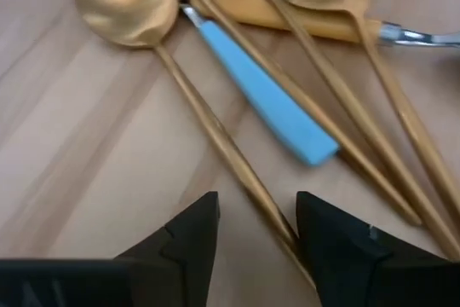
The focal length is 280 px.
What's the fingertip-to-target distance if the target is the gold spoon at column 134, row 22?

10.0 cm

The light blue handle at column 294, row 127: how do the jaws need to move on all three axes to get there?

1.4 cm to the right, then 2.8 cm up, then 0.9 cm forward

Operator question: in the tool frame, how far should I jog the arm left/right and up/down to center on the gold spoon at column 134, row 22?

5.6 cm to the left, then 6.9 cm up

